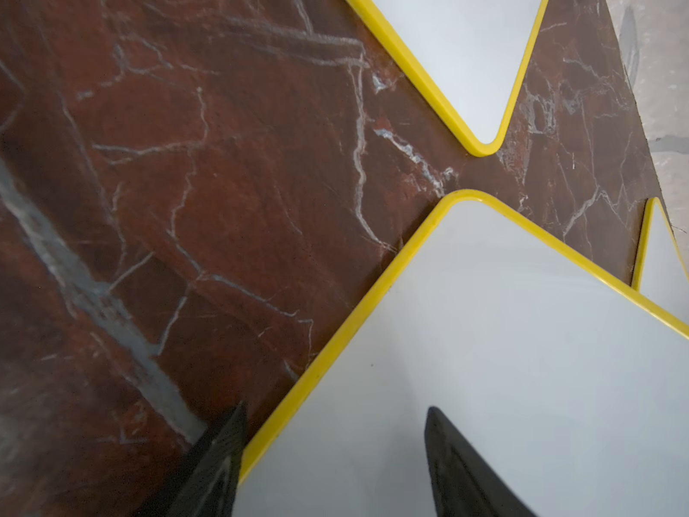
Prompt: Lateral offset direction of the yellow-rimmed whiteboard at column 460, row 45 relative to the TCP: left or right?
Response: Right.

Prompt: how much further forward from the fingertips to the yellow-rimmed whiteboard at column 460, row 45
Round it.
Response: About 12 centimeters.

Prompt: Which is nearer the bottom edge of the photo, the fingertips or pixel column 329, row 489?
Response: Pixel column 329, row 489.

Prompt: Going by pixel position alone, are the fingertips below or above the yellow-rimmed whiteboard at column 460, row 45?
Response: Below.

